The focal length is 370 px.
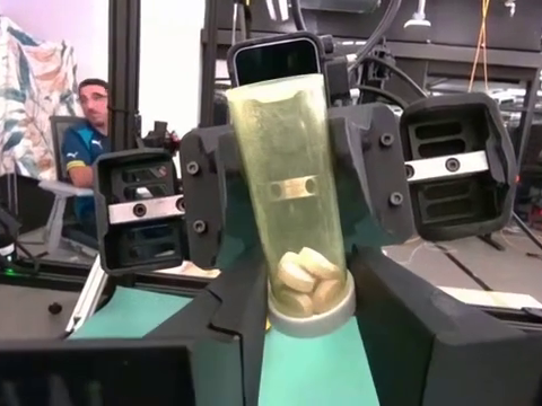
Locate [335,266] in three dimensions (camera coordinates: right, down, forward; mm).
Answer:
(16, 16, 93)

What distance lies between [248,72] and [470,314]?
0.494ft

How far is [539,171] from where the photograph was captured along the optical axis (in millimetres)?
3583

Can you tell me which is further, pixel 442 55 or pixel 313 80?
pixel 442 55

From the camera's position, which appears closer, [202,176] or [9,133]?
[202,176]

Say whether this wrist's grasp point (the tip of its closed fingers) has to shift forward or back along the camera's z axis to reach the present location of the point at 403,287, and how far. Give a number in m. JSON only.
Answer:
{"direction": "back", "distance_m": 0.032}

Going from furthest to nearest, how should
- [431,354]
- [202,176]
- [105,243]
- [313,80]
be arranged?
[105,243], [202,176], [313,80], [431,354]

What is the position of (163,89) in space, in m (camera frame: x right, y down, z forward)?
(-1.018, -1.074, 3.521)

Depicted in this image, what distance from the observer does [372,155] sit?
14.0cm

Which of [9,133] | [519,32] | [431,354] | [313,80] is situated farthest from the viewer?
[519,32]

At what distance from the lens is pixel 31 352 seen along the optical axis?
0.035 meters

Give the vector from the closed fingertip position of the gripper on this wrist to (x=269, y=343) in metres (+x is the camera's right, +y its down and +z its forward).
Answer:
(-0.016, 0.181, 0.414)

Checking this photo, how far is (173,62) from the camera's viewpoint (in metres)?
3.463

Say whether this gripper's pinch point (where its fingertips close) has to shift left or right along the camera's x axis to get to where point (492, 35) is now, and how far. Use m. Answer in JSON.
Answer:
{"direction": "right", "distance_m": 2.118}

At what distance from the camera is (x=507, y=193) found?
148 millimetres

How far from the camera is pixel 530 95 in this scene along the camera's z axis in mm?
3495

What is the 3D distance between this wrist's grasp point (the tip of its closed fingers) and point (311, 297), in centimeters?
1.8

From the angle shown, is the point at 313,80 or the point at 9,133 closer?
the point at 313,80

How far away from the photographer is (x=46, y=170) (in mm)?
3044

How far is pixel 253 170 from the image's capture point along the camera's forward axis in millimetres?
89

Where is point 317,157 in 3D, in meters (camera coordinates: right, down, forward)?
(0.011, -0.011, 0.087)

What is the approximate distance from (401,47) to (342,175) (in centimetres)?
393.7

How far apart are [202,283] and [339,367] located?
0.296 meters

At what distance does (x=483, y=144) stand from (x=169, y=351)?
0.163 meters

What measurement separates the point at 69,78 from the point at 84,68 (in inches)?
6.42

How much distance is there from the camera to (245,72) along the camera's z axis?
18.1 cm

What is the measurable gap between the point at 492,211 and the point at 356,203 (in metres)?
0.080
